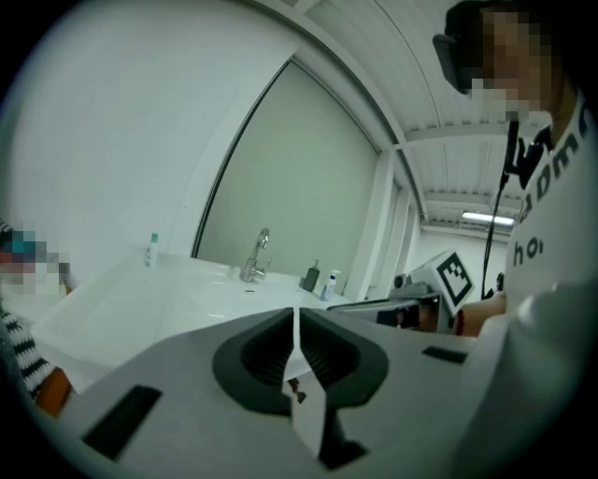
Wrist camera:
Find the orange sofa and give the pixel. not found
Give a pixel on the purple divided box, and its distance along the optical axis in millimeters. no purple divided box in view
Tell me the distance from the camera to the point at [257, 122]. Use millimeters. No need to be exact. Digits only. 732
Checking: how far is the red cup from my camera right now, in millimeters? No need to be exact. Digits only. not in the image
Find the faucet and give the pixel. [253, 257]
